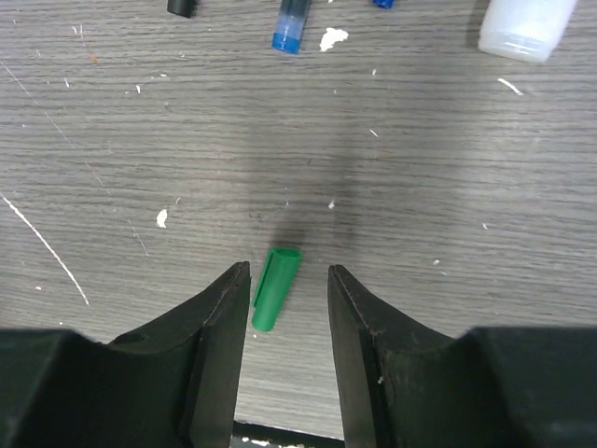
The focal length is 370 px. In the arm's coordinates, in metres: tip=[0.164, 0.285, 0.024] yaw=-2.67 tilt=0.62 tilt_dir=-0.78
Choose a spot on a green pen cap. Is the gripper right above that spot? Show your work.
Green pen cap: at (283, 260)
Spot straight below the gripper: (291, 265)
Error right in the image ~ -0.004 m
Error up in the image ~ 0.002 m
Image right, in the arm's axes = (cos(yaw), sin(yaw)) = (cos(-2.67), sin(-2.67)) = (-0.891, -0.454)
Image up, in the arm's axes = (-sin(yaw), cos(yaw)) = (0.454, -0.891)
Move = error right * image right + error up * image up = -0.004 * (-0.891, -0.454) + 0.002 * (0.454, -0.891) = (0.004, 0.000) m
New position = tip + move = (0.164, 0.285) + (0.004, 0.000) = (0.168, 0.285) m
Distance to move = sqrt(0.004**2 + 0.000**2) = 0.004 m
Lined up (within 0.02 m)? 0.004 < 0.02, so yes
